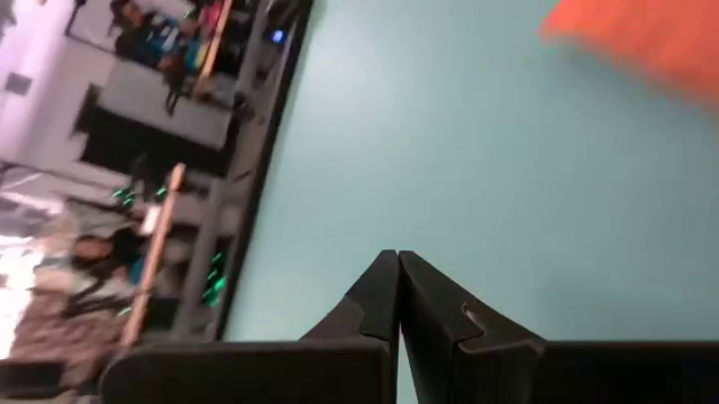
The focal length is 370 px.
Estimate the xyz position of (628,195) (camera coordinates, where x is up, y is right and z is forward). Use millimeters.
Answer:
(2, 70, 94)

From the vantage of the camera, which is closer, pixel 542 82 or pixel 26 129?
pixel 542 82

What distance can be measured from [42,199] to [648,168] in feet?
11.231

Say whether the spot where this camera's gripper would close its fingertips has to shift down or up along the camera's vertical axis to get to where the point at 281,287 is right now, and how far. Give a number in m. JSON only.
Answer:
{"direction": "down", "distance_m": 0.052}

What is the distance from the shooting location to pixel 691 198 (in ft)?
0.273

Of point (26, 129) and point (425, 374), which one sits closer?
point (425, 374)

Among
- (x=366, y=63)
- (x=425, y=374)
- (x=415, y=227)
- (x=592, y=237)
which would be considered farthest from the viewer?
(x=366, y=63)

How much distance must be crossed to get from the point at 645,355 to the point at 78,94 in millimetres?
3543

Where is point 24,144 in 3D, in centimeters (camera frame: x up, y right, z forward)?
(43.3, -241.8, 257.1)

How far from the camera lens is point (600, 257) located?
10.3 centimetres

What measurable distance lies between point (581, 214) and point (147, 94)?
11.193 ft

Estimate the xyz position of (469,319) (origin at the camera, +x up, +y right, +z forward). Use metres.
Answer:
(-0.021, 0.019, 0.065)

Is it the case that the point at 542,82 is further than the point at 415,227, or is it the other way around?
the point at 415,227

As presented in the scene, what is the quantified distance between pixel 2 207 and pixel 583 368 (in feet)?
11.547

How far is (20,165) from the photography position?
255.6 cm

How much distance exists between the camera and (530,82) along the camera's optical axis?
4.94 inches

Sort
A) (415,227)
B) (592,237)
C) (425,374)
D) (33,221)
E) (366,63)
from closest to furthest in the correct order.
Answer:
(425,374) < (592,237) < (415,227) < (366,63) < (33,221)

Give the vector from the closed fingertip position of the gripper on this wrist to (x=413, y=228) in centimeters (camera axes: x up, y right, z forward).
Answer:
(0.8, 1.4, 5.9)

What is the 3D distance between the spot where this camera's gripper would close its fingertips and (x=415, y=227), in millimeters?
61

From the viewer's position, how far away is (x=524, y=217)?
0.391 ft

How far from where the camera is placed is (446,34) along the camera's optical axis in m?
0.172

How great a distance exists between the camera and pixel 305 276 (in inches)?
10.57

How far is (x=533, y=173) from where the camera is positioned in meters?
0.119

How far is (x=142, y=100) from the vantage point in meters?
2.864

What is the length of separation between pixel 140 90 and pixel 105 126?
39.1 centimetres

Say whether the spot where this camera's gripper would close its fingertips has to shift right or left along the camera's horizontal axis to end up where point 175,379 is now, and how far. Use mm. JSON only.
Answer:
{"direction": "left", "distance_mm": 29}
